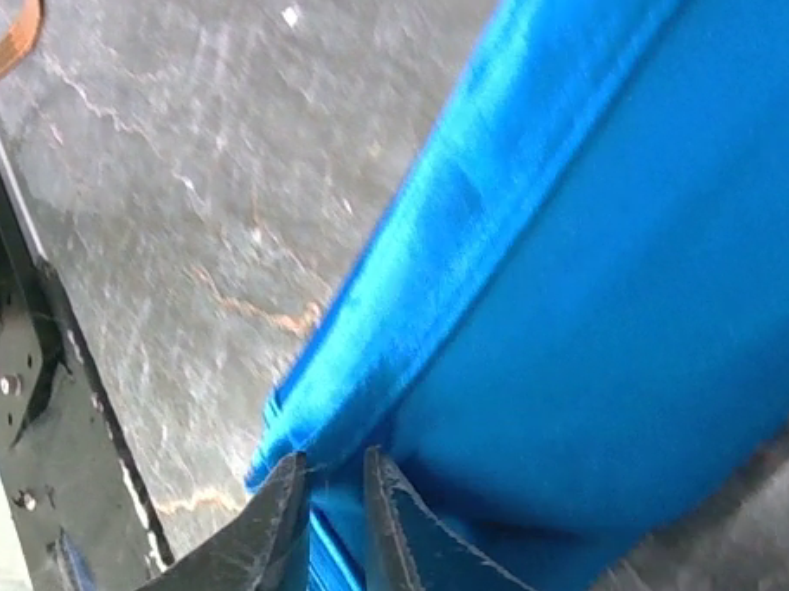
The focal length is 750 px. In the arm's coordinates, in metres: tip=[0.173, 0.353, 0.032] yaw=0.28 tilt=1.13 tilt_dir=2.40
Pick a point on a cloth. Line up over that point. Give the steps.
Cloth: pixel (737, 146)
Where the gripper would land: (335, 470)
Gap right in the picture ≈ 0.075 m
Gap up in the picture ≈ 0.049 m
Picture right, in the arm's axes = (cos(yaw), sin(yaw)) = (cos(0.28), sin(0.28)) = (0.961, 0.276)
Picture up, in the arm's axes = (-sin(yaw), cos(yaw)) = (-0.276, 0.961)
Move = gap right · picture right + gap up · picture up = 0.075 · (0.961, 0.276) + 0.049 · (-0.276, 0.961) = (0.059, 0.068) m
New position = tip + move = (0.173, 0.353) + (0.059, 0.068) = (0.232, 0.421) m
Distance to move = √(0.059² + 0.068²) = 0.090 m
Lined up before moving (within 0.02 m)? 0.090 ≥ 0.02, so no
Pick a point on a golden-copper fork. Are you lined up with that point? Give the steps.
Golden-copper fork: pixel (4, 56)
Where the gripper would land: (335, 470)
Gap right in the picture ≈ -0.274 m
Gap up in the picture ≈ 0.179 m
Picture right, in the arm's axes = (cos(yaw), sin(yaw)) = (cos(0.28), sin(0.28)) = (0.961, 0.276)
Picture up, in the arm's axes = (-sin(yaw), cos(yaw)) = (-0.276, 0.961)
Move = gap right · picture right + gap up · picture up = -0.274 · (0.961, 0.276) + 0.179 · (-0.276, 0.961) = (-0.313, 0.096) m
New position = tip + move = (0.173, 0.353) + (-0.313, 0.096) = (-0.140, 0.449) m
Distance to move = √((-0.313)² + 0.096²) = 0.327 m
Lined up (within 0.02 m)? 0.327 ≥ 0.02, so no
